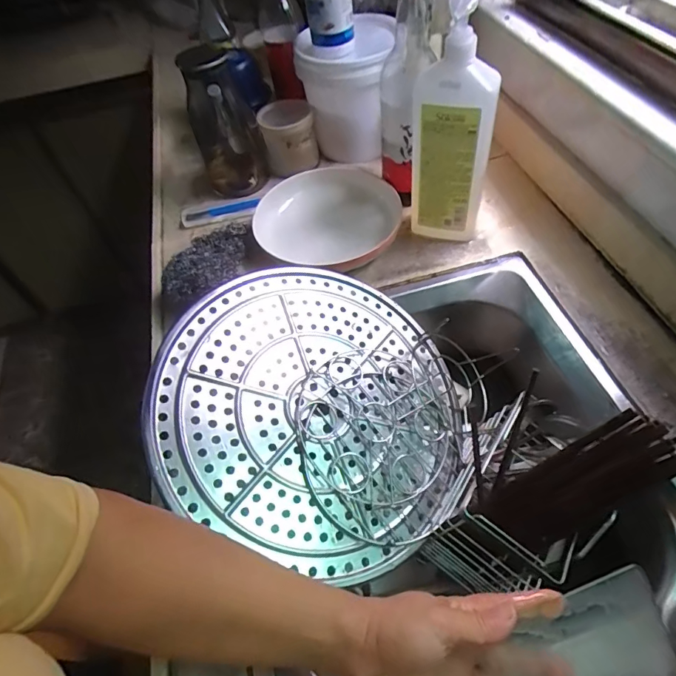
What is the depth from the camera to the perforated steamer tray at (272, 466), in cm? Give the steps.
Edge pixels: (143, 426), (460, 428)
Real size parallel to the image plane ≈ 33.2 cm
Size in the image = √((460 - 143)² + (428 - 426)²) = 317 px
Focal length ≈ 450 px
Distance from the camera = focal length · real size / size in the image = 450 · 33.2 / 317 = 47.1 cm
